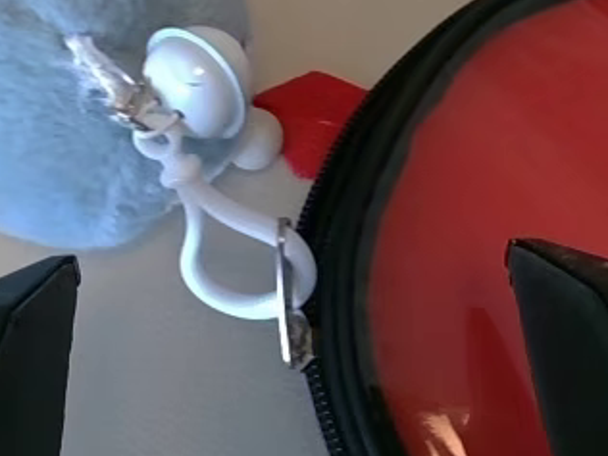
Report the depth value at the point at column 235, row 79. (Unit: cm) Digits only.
13.0
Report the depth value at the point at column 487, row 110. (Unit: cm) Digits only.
17.1
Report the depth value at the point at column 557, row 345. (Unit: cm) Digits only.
10.7
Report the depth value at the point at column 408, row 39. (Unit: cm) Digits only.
18.9
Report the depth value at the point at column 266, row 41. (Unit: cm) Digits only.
19.1
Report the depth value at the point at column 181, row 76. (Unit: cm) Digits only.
12.9
